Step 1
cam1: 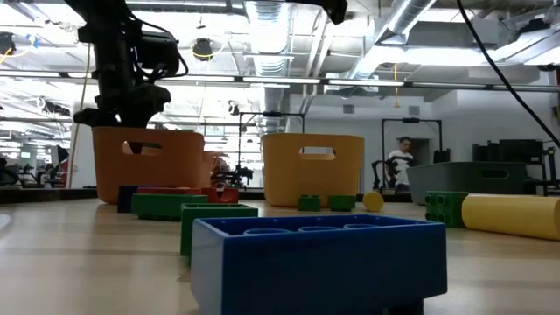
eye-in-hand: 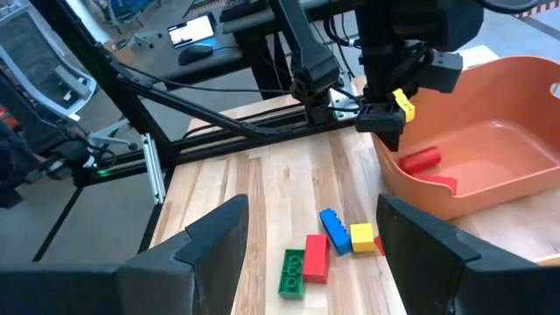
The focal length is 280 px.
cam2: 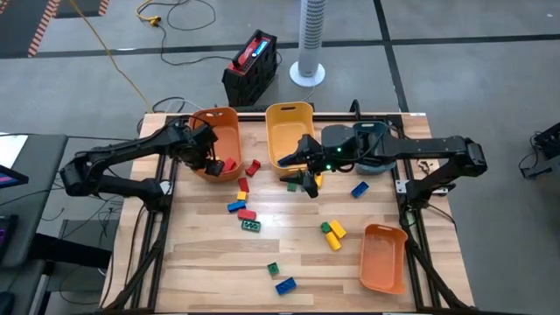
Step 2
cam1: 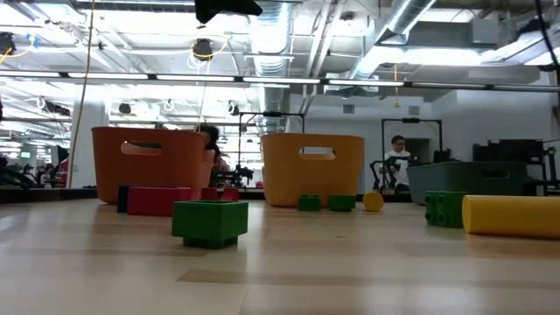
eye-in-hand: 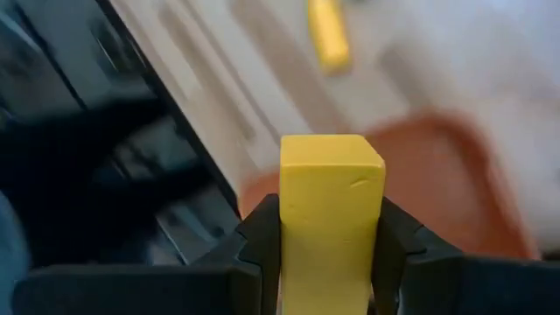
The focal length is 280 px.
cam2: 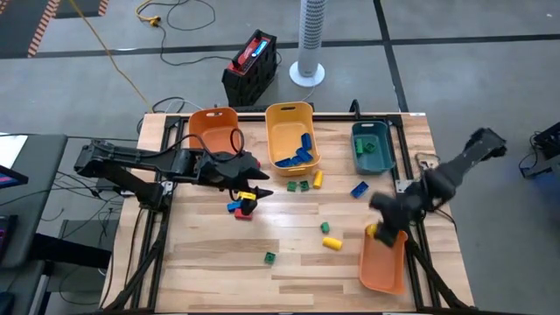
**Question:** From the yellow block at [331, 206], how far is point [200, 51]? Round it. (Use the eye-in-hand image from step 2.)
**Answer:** Around 13 inches.

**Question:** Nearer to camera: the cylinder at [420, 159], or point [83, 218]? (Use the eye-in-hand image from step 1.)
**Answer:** The cylinder at [420, 159].

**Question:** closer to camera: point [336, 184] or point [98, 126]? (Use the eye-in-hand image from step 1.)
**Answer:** Point [336, 184], I think.

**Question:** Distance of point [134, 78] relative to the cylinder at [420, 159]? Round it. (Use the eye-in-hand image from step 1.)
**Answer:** Around 21 inches.

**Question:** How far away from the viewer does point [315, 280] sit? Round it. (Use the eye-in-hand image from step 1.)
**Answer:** That's 15 inches.

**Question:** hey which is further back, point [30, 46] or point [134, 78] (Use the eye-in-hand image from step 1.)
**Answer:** point [30, 46]

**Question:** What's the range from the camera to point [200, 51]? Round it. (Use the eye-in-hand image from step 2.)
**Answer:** 14 inches.

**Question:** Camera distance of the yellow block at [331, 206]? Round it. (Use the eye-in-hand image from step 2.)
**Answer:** About 3 inches.

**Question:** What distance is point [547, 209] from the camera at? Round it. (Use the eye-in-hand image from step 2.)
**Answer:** 9 inches from the camera.

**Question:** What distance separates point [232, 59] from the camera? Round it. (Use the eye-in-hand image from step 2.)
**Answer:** I'd estimate 13 inches.

